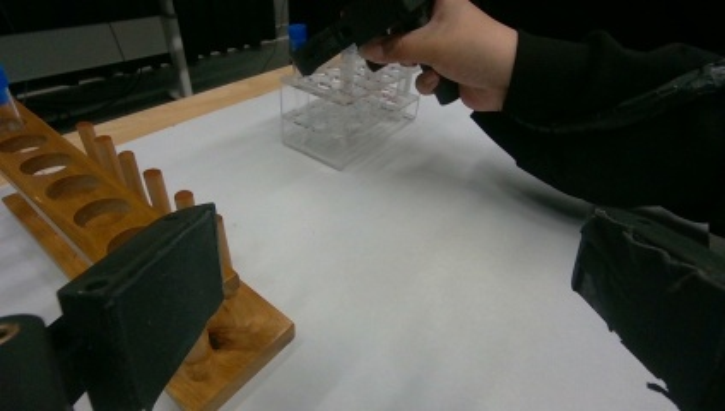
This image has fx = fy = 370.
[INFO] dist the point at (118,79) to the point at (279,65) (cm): 86.1
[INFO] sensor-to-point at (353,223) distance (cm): 30.9
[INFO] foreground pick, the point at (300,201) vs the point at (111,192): point at (111,192)
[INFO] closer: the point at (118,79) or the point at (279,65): point at (118,79)
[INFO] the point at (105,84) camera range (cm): 185.8
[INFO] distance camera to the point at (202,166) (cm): 35.4
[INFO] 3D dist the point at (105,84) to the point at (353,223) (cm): 211.1
